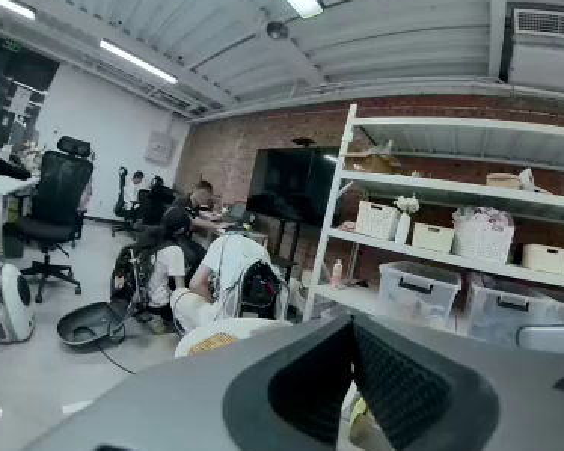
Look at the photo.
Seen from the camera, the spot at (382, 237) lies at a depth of 1.35 meters.
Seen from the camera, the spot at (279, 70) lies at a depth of 2.74 meters.
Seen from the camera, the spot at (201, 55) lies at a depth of 2.78 meters.
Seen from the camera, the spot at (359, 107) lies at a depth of 2.23 meters.
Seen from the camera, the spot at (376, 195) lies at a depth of 1.94 meters.
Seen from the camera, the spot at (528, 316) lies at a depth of 0.69 meters.
